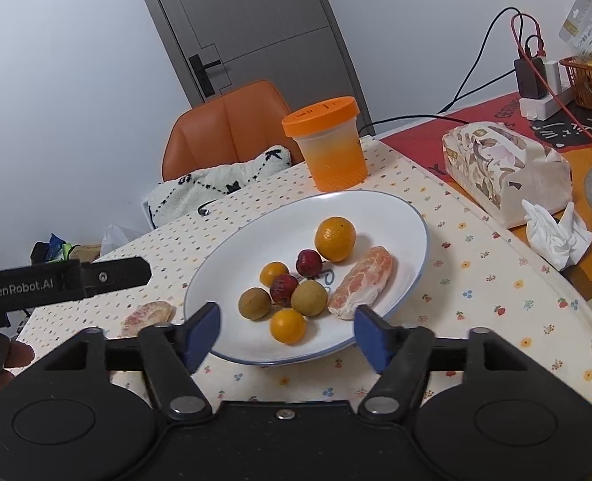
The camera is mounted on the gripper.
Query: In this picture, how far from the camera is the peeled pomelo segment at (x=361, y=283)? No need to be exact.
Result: The peeled pomelo segment at (x=361, y=283) sits about 9 inches away.
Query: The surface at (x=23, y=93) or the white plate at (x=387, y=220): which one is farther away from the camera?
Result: The surface at (x=23, y=93) lies farther out.
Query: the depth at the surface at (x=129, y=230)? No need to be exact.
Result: About 66 inches from the camera.
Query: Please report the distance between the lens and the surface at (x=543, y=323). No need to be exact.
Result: Depth: 6 inches.
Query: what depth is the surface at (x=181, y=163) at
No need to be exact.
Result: Depth: 39 inches.
